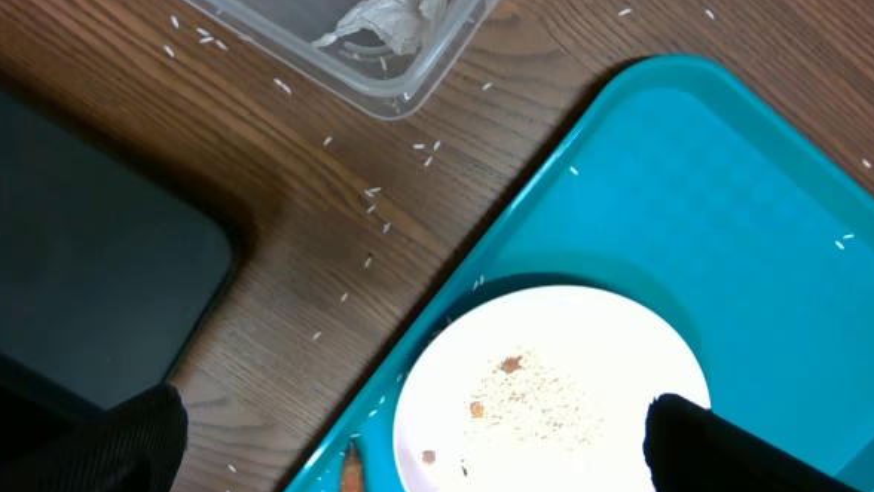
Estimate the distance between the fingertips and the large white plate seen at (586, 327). 0.214 m
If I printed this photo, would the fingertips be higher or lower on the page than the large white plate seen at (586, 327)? lower
